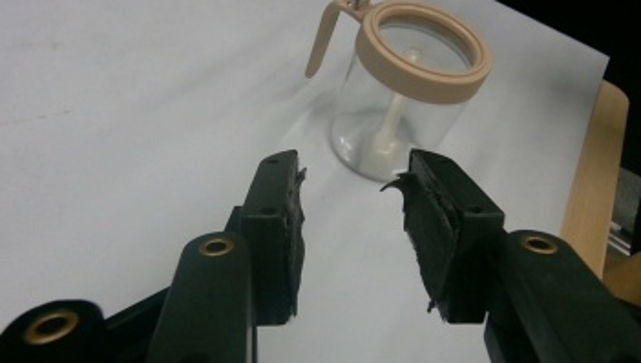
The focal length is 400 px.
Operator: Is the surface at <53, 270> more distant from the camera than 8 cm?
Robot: yes
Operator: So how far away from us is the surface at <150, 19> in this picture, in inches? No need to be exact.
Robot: 13 in
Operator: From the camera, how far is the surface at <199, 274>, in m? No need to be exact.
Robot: 0.07 m
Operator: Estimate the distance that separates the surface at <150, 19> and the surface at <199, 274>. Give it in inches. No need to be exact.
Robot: 13 in
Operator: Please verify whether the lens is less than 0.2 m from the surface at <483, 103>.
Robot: no
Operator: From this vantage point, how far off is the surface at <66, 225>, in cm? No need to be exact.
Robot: 21 cm
